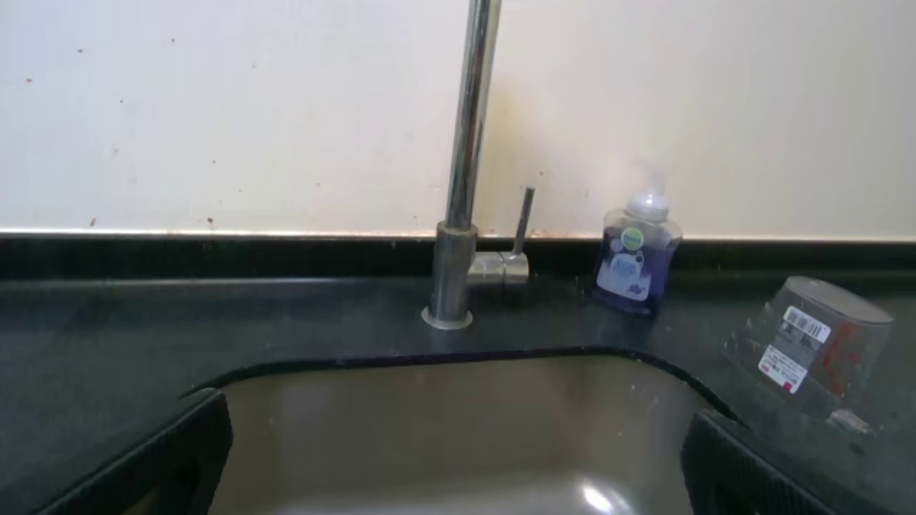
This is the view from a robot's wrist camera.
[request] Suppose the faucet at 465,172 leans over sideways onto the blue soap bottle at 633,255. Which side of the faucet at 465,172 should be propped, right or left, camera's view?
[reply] Right
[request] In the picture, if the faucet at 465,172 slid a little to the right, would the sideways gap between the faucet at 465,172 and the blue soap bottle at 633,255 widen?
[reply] No
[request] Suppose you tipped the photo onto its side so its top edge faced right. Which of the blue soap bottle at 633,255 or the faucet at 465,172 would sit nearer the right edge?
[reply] The faucet
